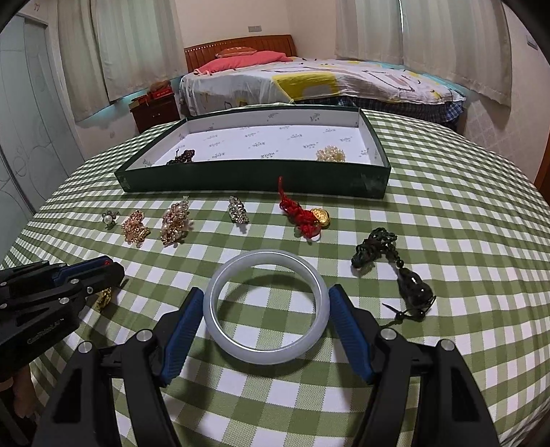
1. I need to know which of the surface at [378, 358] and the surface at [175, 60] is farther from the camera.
surface at [175, 60]
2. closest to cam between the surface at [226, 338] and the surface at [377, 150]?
surface at [226, 338]
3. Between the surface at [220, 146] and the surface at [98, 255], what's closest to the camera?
surface at [98, 255]
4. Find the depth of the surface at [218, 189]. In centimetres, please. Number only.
23.2
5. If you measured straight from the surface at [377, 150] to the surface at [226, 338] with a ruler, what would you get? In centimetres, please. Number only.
22.6
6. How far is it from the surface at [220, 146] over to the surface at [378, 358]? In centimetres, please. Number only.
33.1
